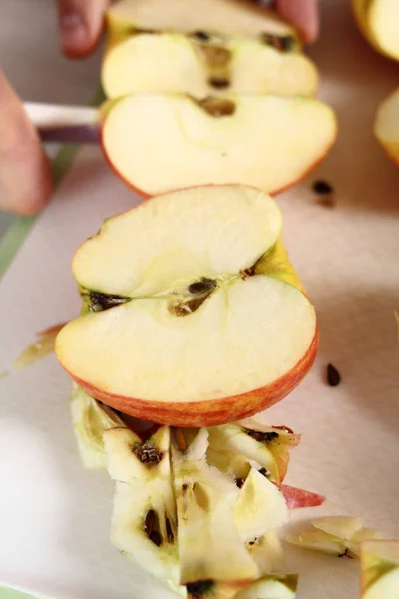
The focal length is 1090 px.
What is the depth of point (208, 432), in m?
0.295
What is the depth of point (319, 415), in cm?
31.1
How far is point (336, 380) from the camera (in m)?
0.317
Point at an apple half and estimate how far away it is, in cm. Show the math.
Pixel: (191, 309)
Endpoints: (71, 373), (286, 258)
Size in the image = sqrt((286 - 71)**2 + (373 - 258)**2) = 244 px
Real size ~ 6.6 cm
Distance from the camera = focal length * real size / size in the image = 1090 * 6.6 / 244 = 29.5 cm
